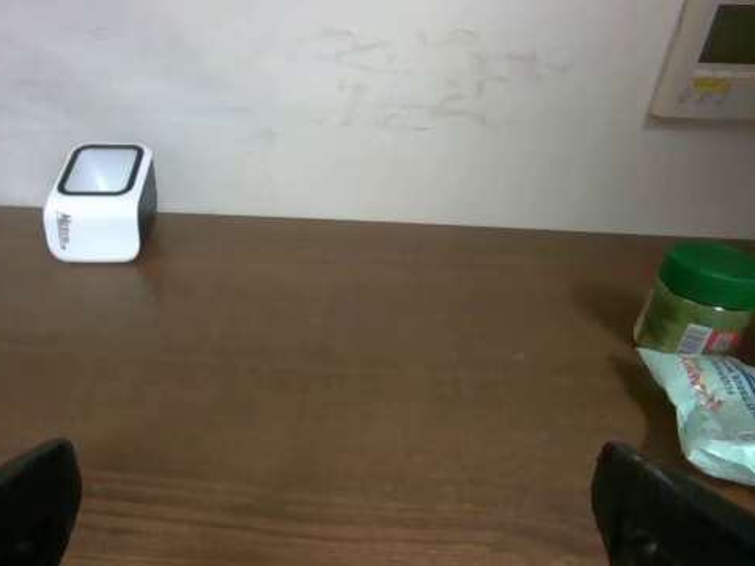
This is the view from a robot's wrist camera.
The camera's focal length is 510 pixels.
For the fingers to line up with the round green-lidded jar at (714,280), the hand should shift 26.3 centimeters to the right.
Counting only the direction the gripper points, the round green-lidded jar at (714,280) is ahead of the jaw tips by 24.8 centimeters.
